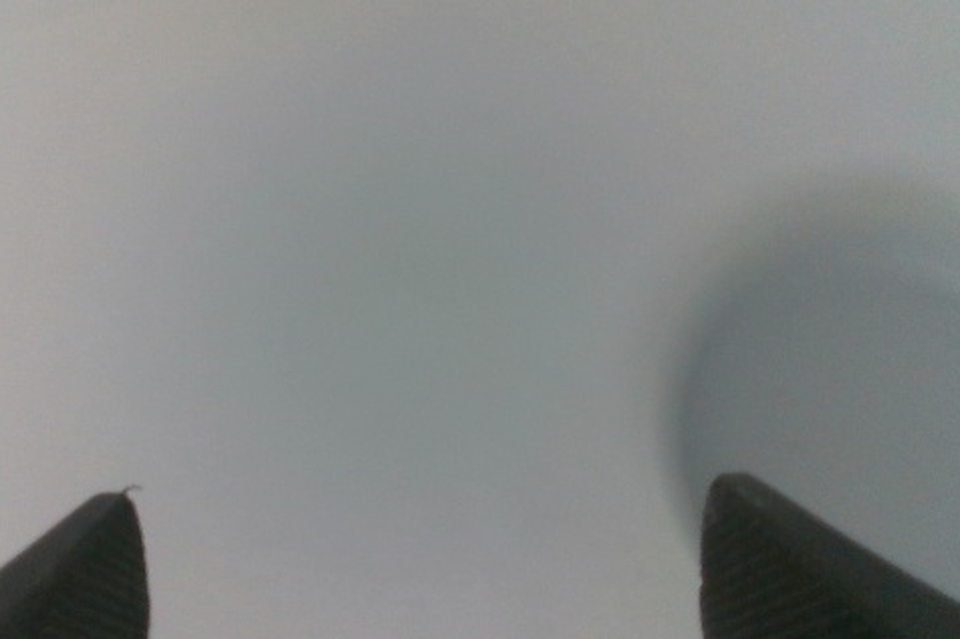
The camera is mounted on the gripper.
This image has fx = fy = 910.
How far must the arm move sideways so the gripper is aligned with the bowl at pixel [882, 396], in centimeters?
18.9 centimetres right.
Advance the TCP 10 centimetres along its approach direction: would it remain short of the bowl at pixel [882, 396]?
Yes.
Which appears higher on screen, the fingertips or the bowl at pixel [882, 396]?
The bowl at pixel [882, 396].
